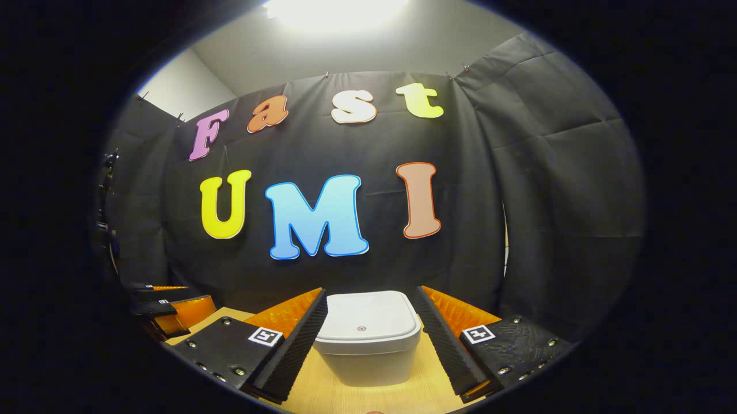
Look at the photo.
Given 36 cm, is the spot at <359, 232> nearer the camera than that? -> no
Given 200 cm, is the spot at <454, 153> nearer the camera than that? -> yes
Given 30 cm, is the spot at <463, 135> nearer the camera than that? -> no
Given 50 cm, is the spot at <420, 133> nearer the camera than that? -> no
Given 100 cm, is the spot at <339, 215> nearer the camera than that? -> yes
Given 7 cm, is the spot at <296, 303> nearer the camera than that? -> no
